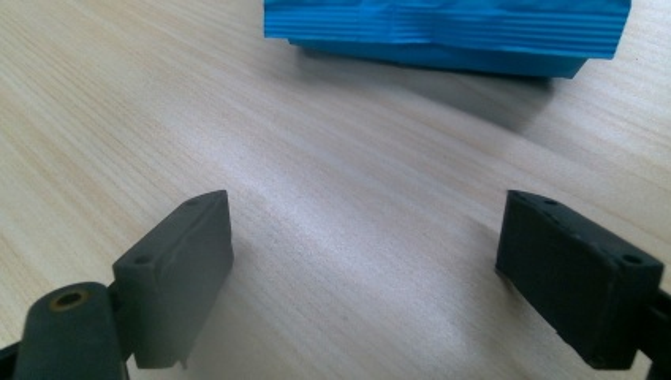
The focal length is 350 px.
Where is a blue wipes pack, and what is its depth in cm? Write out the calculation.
Position in the image: (518, 37)
Opposite edges: (287, 38), (619, 38)
Span in pixels = 619 − 287 = 332 px
Physical span ≈ 10.0 cm
Distance from the camera = focal length × physical span ÷ span in pixels = 350 × 10.0 ÷ 332 = 10.5 cm
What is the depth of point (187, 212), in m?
0.076
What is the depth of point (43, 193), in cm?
11.5
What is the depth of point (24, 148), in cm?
12.4
